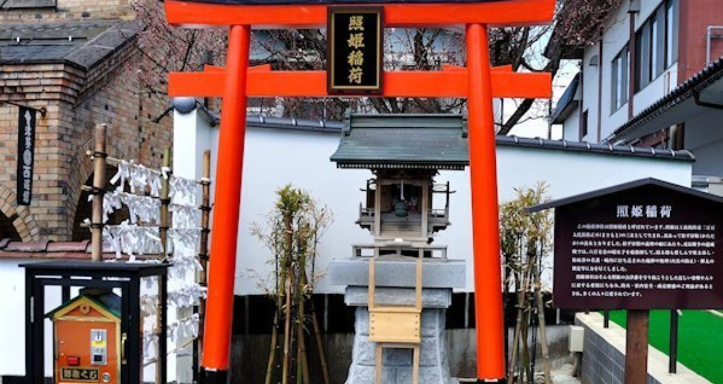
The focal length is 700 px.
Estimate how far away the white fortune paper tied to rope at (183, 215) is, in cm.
761.3
